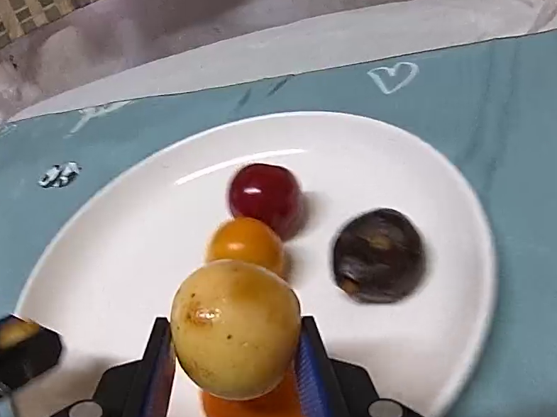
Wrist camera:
the small yellow fruit at (233, 321) physical width: 0.032 m
farther object (the white oval plate | the small yellow fruit at (233, 321)): the white oval plate
